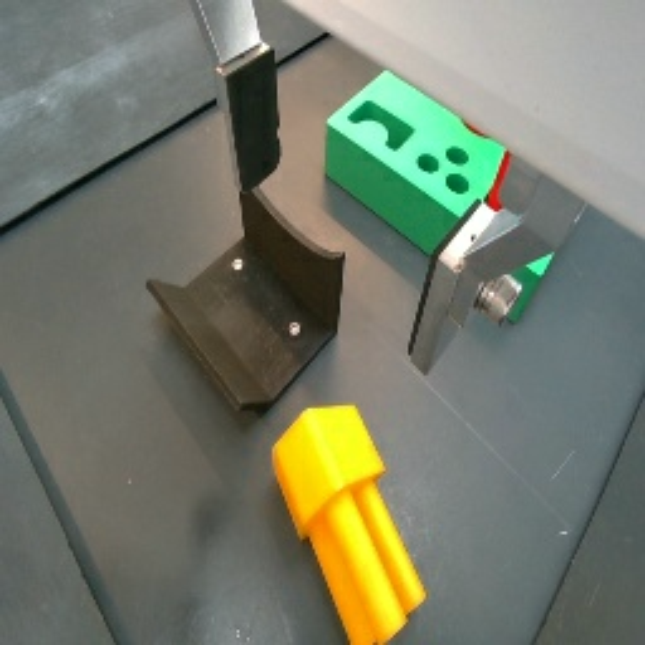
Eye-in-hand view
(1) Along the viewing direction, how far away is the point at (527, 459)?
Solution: 29.6 centimeters from the camera.
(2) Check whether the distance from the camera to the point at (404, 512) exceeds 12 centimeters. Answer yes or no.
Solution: yes
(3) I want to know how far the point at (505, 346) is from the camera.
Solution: It's 34.2 centimeters away.
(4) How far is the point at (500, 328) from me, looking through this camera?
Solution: It's roughly 35.0 centimeters from the lens.
